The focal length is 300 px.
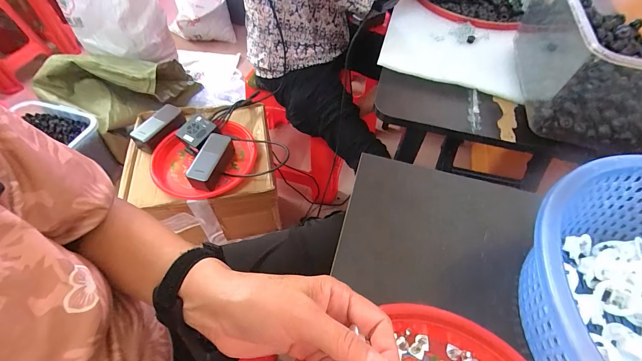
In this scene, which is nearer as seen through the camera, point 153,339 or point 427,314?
point 427,314

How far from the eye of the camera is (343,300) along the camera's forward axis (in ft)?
0.703

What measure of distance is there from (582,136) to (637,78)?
0.112 m

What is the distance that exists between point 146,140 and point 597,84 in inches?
33.42

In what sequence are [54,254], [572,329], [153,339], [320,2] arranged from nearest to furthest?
1. [572,329]
2. [54,254]
3. [153,339]
4. [320,2]

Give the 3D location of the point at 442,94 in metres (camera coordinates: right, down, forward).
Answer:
(0.196, -0.139, 0.487)

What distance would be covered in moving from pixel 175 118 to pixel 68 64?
0.705m

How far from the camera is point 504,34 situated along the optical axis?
57.4cm

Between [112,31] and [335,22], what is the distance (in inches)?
35.90

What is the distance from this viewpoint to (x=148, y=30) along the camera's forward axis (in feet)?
3.865

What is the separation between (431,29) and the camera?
58.5 cm

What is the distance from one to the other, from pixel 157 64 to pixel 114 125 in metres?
0.286

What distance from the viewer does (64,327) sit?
21.1 cm

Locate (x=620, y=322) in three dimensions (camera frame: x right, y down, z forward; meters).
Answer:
(0.286, 0.136, 0.287)

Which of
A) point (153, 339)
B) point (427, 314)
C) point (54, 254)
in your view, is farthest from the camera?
point (153, 339)

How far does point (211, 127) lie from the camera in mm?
718

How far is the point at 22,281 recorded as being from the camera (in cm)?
19.3

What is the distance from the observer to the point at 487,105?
0.477m

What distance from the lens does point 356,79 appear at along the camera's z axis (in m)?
1.612

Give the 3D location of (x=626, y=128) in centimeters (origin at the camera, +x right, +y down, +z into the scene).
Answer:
(39.0, -6.6, 38.5)

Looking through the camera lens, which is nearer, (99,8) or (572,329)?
(572,329)

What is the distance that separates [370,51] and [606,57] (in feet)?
1.691

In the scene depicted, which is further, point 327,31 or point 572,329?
point 327,31
